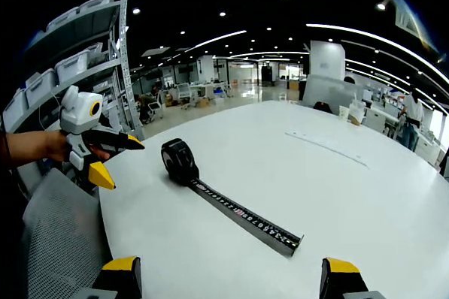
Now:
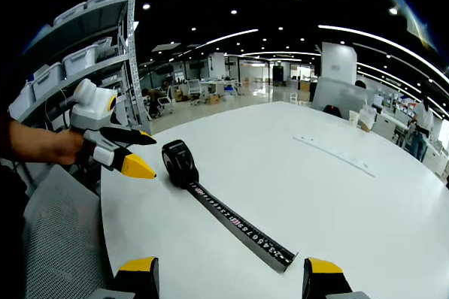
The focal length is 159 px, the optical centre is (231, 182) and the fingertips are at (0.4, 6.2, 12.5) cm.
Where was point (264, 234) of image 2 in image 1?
[269, 221]
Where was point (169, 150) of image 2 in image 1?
[169, 148]
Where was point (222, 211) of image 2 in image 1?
[225, 204]
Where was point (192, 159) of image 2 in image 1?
[192, 156]
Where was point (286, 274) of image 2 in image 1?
[293, 258]
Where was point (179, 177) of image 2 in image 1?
[179, 175]
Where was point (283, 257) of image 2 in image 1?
[290, 241]
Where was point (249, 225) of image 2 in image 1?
[253, 214]
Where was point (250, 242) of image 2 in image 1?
[255, 230]
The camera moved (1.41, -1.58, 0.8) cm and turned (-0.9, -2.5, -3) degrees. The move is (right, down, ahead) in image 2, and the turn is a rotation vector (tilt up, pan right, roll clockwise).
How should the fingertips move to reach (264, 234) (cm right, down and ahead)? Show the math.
Same point in image 1: (269, 221)
Lens distortion: small
Corrected for the turn = (269, 221) rotated by (0.9, 2.5, 3) degrees = (274, 221)
Disparity in y = 221 - 234 = -13 px
Pixels from centre = 221 - 182 = 39 px
Depth = (focal length × move down - pixels from centre × move ahead) / disparity = (159 × (-1.58) - 39 × 0.8) / (-13) = (-251.22 - 31.2) / (-13) = -282.42 / (-13) = 21.7 cm
Right of the camera ≈ 4.7 cm
Down from the camera ≈ 7.5 cm
Offset = (right, down, depth) - fingertips = (4.7, 7.5, 21.7) - (0.4, 6.2, 12.5) = (4.3, 1.3, 9.2) cm
Is that point where the fingertips would close? no
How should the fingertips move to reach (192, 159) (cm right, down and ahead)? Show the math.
Same point in image 1: (192, 156)
Lens distortion: small
Corrected for the turn = (192, 156) rotated by (0.9, 2.5, 3) degrees = (201, 152)
Disparity in x = 201 - 192 = 9 px, too small to triangulate
Depth ≈ 30.2 cm
Right of the camera = (x - centre x) × depth / focal length = (192 - 231) × 30.2 / 159 = -7.4 cm
Down from the camera = (y - centre y) × depth / focal length = (159 - 182) × 30.2 / 159 = -4.4 cm
Offset = (right, down, depth) - fingertips = (-7.4, -4.4, 30.2) - (0.4, 6.2, 12.5) = (-7.8, -10.6, 17.7) cm
Is that point where the fingertips would close? no
